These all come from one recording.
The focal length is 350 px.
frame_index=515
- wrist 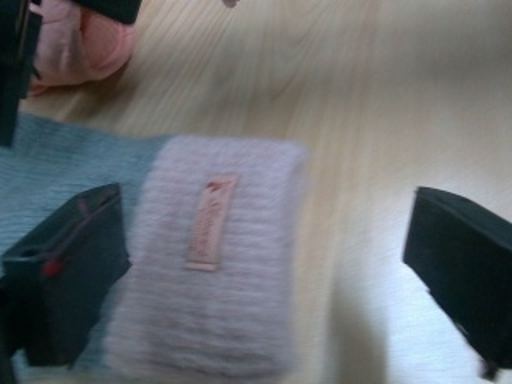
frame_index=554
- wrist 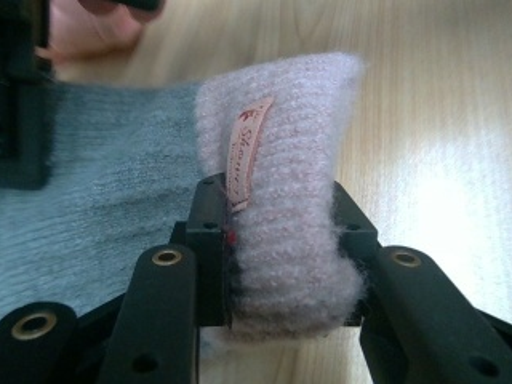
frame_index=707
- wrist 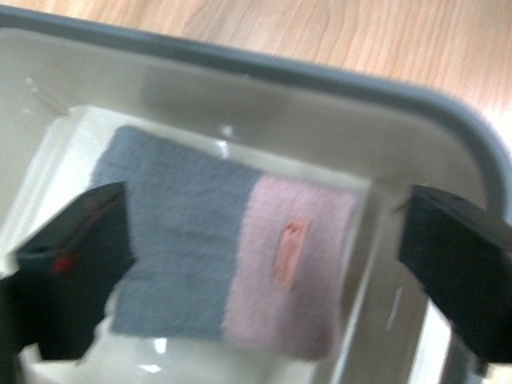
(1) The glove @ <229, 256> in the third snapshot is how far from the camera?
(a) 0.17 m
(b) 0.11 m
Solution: a
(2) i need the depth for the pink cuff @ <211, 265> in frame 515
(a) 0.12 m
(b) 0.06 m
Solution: a
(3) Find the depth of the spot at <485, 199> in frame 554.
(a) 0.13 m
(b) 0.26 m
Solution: a
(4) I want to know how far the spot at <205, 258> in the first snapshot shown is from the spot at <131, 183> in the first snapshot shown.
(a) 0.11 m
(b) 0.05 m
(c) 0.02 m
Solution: b
